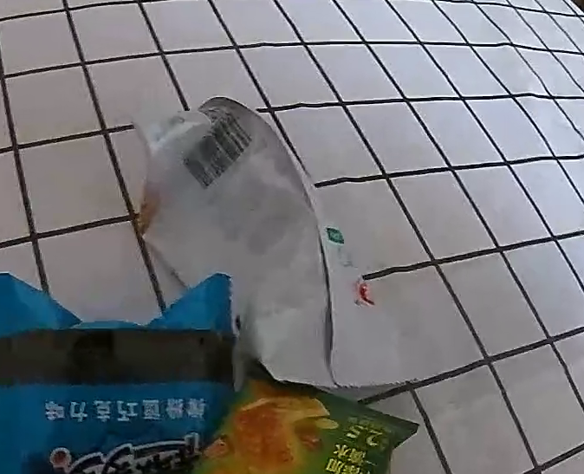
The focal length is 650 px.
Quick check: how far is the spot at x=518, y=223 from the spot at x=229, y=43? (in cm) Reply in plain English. distance from the spot at x=518, y=223 to the spot at x=229, y=43 is roughly 16.3 centimeters
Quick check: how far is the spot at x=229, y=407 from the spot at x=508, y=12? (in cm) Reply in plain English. distance from the spot at x=229, y=407 to the spot at x=508, y=12 is roughly 36.6 centimeters
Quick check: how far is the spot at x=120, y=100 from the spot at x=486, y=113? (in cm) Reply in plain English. distance from the spot at x=120, y=100 to the spot at x=486, y=113 is roughly 18.8 centimeters
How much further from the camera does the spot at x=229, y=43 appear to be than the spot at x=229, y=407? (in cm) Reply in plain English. In this image, the spot at x=229, y=43 is behind the spot at x=229, y=407 by roughly 14.5 centimeters.
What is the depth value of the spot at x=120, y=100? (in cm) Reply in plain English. The spot at x=120, y=100 has a depth from the camera of 27.2 centimeters.
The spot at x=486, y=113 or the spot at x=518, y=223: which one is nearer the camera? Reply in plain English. Of the spot at x=486, y=113 and the spot at x=518, y=223, the shallower in depth is the spot at x=518, y=223.
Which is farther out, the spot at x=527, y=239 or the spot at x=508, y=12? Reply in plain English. For the spot at x=527, y=239 versus the spot at x=508, y=12, the deeper object is the spot at x=508, y=12.
